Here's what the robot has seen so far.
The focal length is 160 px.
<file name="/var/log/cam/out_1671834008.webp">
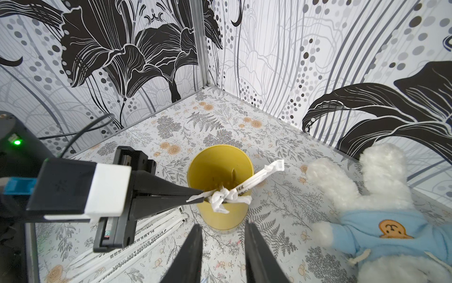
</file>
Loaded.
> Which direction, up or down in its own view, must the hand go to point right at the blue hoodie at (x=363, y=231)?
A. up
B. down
B.
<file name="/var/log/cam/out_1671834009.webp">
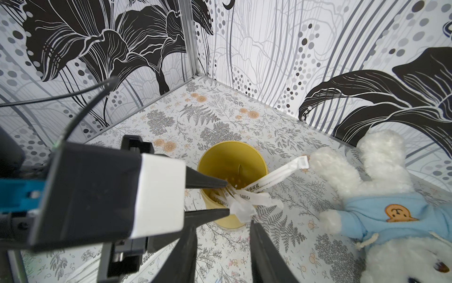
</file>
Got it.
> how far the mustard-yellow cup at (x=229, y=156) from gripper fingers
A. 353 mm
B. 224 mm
B.
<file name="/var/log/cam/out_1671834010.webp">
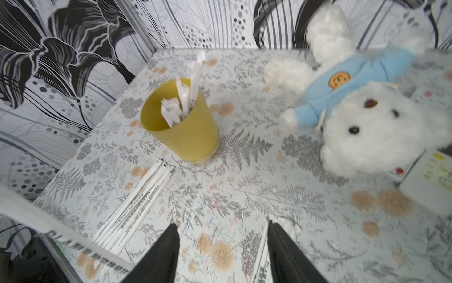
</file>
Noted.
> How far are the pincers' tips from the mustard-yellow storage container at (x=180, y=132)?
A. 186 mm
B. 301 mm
A.
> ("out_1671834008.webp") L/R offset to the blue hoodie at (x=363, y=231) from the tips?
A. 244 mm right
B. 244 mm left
A.
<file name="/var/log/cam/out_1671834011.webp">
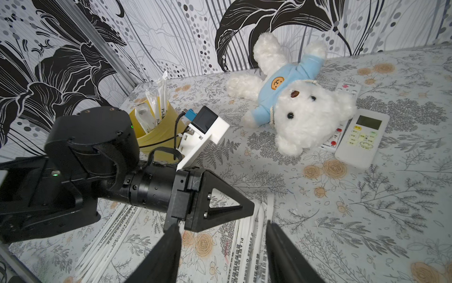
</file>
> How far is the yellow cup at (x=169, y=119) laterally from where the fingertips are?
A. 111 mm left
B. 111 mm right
A.
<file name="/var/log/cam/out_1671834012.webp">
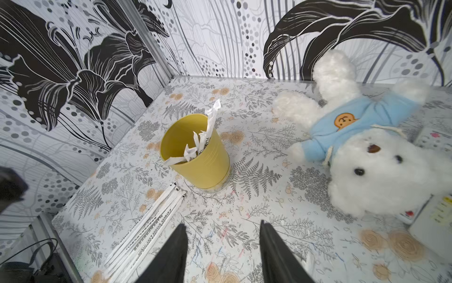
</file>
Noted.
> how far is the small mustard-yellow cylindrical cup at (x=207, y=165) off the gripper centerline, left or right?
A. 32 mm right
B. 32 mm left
B.
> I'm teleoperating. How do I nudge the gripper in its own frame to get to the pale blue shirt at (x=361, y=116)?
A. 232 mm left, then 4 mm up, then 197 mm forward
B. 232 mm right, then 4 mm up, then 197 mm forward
B.
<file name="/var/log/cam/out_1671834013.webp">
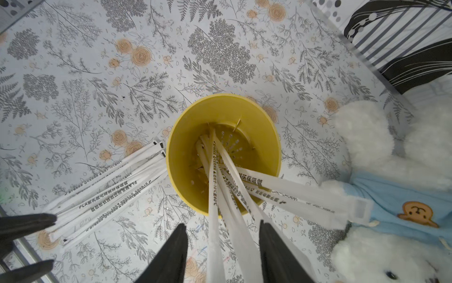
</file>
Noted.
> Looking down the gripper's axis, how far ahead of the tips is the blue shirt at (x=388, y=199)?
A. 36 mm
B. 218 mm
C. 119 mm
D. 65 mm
C.
